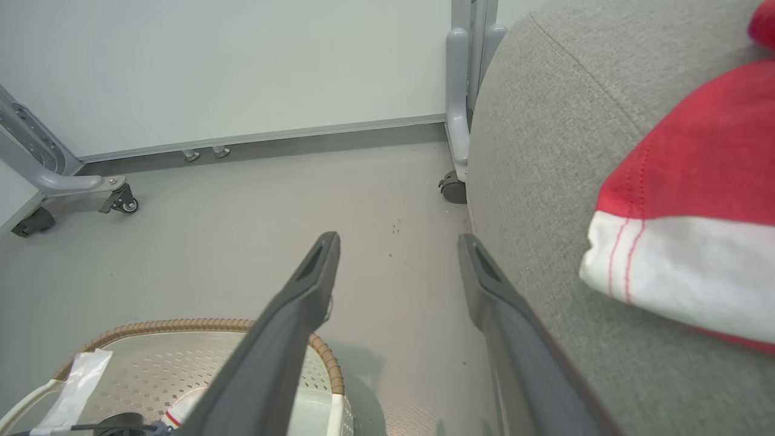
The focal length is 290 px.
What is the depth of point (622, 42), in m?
0.170
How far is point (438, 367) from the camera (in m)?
0.409
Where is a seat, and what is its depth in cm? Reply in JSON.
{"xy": [545, 152], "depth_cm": 18.4}
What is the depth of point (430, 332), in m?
0.441
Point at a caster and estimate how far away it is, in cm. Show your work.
Pixel: (453, 188)
Edge pixels: (444, 177), (464, 203)
Span in pixels = √((464 − 444)² + (203 − 177)²) = 33 px
Real span ≈ 6.4 cm
Distance = focal length × real span ÷ span in pixels = 290 × 6.4 ÷ 33 = 56.2 cm
